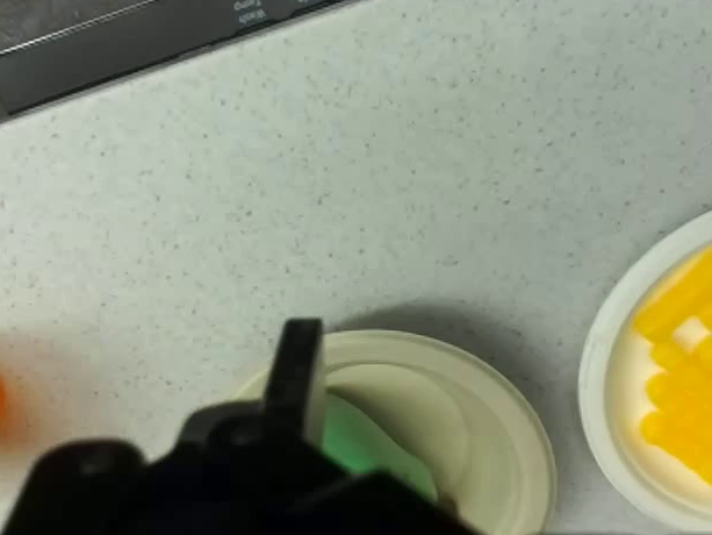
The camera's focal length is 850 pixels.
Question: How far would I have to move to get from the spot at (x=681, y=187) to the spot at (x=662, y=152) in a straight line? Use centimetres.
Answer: about 1.8 cm

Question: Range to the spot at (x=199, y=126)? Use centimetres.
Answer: about 36.3 cm

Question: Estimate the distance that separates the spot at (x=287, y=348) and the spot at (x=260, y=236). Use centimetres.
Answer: about 24.0 cm

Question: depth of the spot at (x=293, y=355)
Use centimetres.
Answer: about 14.1 cm

